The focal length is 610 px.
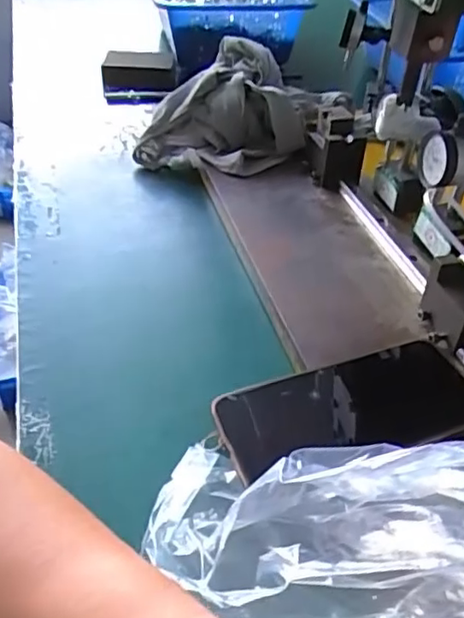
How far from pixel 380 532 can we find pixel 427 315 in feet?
0.637

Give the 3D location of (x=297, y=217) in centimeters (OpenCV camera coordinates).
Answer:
(6.1, -8.4, 56.0)

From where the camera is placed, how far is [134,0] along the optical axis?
4.381 feet

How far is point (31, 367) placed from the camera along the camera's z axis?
43.4 centimetres

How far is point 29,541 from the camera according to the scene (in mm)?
259

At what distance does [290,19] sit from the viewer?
2.768ft

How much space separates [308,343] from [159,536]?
7.35 inches

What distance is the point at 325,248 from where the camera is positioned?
1.759 feet

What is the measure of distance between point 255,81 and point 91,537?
52.7 centimetres

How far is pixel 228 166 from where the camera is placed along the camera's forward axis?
628 millimetres

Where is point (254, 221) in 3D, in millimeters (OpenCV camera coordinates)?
(21, -82, 569)

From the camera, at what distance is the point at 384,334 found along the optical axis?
43.8 centimetres

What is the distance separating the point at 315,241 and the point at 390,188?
9.0cm

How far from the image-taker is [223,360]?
451 mm

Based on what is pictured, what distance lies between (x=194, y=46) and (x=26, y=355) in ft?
2.099

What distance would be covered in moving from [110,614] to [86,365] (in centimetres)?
23.6

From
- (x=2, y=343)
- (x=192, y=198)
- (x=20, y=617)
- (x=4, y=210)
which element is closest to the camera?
(x=20, y=617)

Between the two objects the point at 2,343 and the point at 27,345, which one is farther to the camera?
the point at 2,343

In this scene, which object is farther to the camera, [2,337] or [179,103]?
[2,337]

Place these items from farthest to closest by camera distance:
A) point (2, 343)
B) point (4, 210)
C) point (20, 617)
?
point (4, 210)
point (2, 343)
point (20, 617)

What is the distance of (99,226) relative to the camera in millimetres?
582

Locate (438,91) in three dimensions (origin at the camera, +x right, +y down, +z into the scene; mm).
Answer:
(174, -183, 511)

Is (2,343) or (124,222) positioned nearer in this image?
(124,222)
